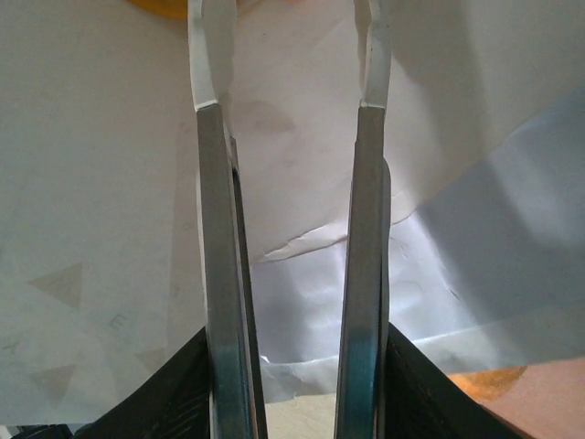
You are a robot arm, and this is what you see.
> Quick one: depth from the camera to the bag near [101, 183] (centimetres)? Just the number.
29.8
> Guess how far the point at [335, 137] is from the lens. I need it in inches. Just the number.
8.5
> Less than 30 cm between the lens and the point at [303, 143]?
Yes.
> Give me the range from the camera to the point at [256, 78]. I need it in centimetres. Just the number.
24.0
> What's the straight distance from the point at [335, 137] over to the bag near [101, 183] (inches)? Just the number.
8.1
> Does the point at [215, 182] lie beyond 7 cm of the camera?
Yes.
